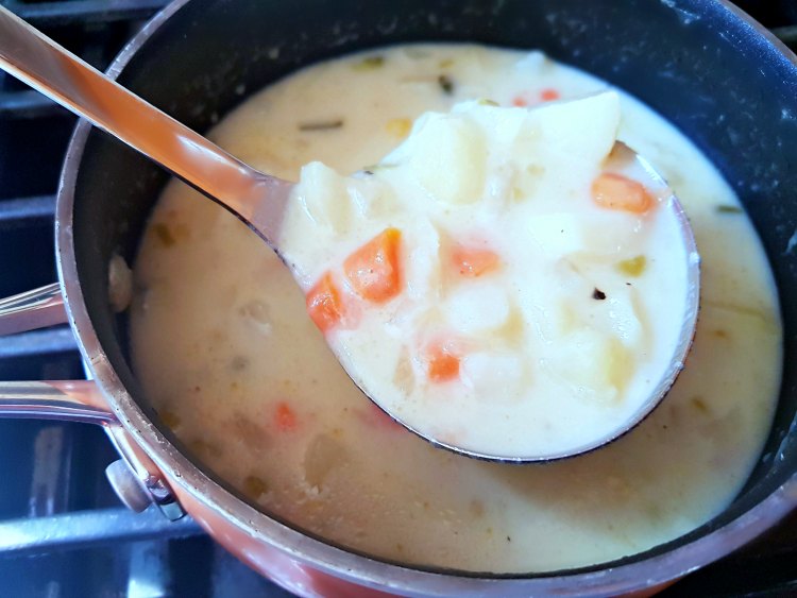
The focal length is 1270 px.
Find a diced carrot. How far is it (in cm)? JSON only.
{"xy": [376, 268], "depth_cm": 27.0}
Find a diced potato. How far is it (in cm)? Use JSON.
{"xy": [584, 234], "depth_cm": 27.7}
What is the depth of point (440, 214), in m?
0.282
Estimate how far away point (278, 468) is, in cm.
27.4
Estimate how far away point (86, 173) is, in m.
0.264
